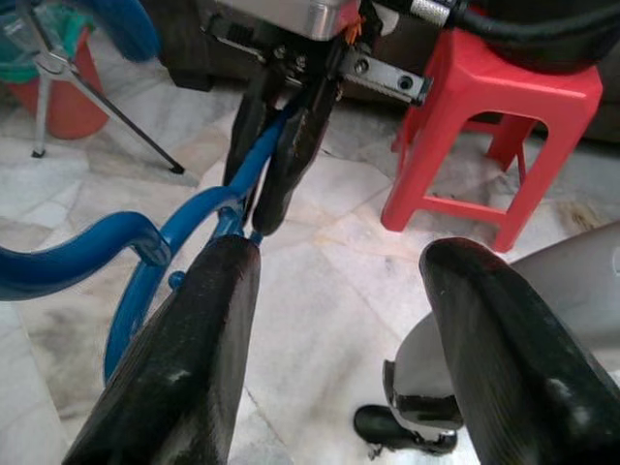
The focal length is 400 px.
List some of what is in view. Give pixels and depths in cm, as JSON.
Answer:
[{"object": "red stool", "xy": [483, 108], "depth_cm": 67.8}]

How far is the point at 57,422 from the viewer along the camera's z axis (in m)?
0.72

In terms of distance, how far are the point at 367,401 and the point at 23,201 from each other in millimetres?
949

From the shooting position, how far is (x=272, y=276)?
0.90 m

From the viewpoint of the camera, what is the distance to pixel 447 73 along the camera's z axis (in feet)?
2.26

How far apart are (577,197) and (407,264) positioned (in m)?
0.58

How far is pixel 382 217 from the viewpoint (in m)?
1.02

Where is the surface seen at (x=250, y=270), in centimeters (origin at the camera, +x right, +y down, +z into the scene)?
(-1.4, 0.9, 8.6)

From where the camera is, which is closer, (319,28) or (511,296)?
(511,296)

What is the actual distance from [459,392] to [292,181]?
119 millimetres

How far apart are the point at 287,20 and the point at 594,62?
74.3 centimetres

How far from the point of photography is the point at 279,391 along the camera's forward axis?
2.457 ft

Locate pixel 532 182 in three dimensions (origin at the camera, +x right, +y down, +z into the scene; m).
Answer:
(0.450, -0.100, 0.798)

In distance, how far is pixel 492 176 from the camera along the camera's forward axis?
112.1 cm

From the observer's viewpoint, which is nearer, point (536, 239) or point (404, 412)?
point (404, 412)

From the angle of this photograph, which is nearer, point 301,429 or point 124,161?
point 301,429

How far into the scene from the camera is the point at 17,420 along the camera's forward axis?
28.23 inches

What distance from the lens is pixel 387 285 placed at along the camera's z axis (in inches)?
35.84
